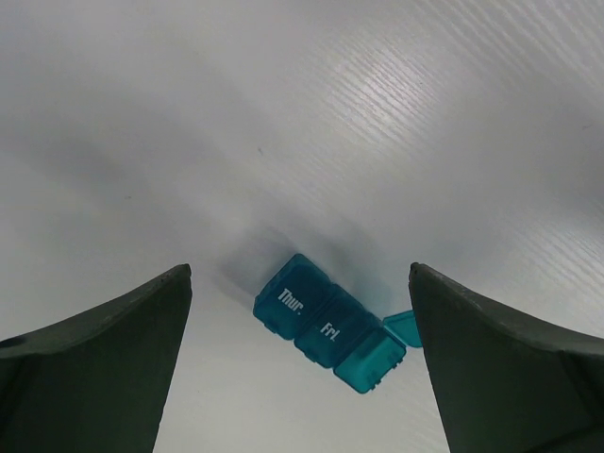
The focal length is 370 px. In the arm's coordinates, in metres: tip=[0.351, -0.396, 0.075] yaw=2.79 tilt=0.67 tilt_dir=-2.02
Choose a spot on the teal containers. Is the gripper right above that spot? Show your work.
Teal containers: at (321, 323)
Going straight down, the gripper lands at: (293, 237)
Offset right in the picture ≈ 0.013 m
Offset up in the picture ≈ -0.043 m
Picture right, in the arm's axes = (cos(yaw), sin(yaw)) = (cos(2.79), sin(2.79)) = (-0.939, 0.344)
Picture up, in the arm's axes = (-sin(yaw), cos(yaw)) = (-0.344, -0.939)
Move = offset right · picture right + offset up · picture up = 0.013 · (-0.939, 0.344) + (-0.043) · (-0.344, -0.939) = (0.003, 0.045) m
Goal = tip + move = (0.351, -0.396) + (0.003, 0.045) = (0.354, -0.351) m
Length of the move = √(0.003² + 0.045²) = 0.045 m
Lined up (within 0.02 m)? 0.045 ≥ 0.02, so no
